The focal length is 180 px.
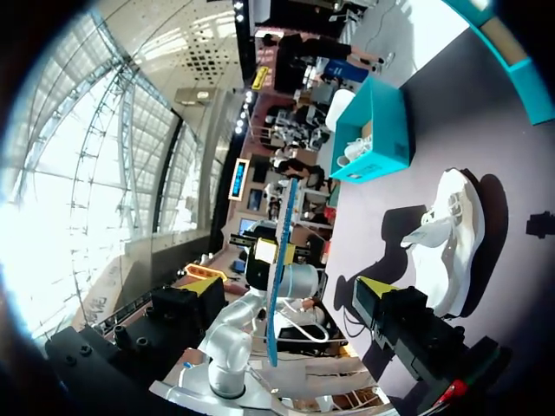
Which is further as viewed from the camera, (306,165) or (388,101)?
(306,165)

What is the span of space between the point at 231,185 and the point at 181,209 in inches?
87.03

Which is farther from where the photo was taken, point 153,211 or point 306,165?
point 153,211

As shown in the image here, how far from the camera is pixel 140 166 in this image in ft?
12.14

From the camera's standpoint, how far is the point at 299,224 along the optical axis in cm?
278.5

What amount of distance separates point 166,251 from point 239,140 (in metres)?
5.04

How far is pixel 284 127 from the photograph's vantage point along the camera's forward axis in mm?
4657

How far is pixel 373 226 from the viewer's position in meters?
0.61

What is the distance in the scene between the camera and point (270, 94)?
17.280 feet

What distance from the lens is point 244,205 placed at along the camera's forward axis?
6.90 metres

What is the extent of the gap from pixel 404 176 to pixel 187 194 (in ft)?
21.46

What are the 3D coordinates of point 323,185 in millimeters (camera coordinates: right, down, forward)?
(594, -474, 3134)

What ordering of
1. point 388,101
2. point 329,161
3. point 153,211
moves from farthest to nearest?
point 153,211, point 329,161, point 388,101

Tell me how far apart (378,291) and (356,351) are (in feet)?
2.06

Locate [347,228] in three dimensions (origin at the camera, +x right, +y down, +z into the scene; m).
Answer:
(0.274, 0.073, 0.842)

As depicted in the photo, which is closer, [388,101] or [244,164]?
[388,101]

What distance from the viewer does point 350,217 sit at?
822mm

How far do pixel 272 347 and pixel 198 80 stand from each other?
23.992ft

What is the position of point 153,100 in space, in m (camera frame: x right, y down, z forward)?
(-3.986, -3.290, 3.466)

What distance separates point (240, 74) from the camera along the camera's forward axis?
14.943ft

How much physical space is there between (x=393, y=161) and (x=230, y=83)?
6.56 metres

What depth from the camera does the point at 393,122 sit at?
43.7 cm

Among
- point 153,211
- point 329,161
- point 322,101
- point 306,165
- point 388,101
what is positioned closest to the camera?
point 388,101
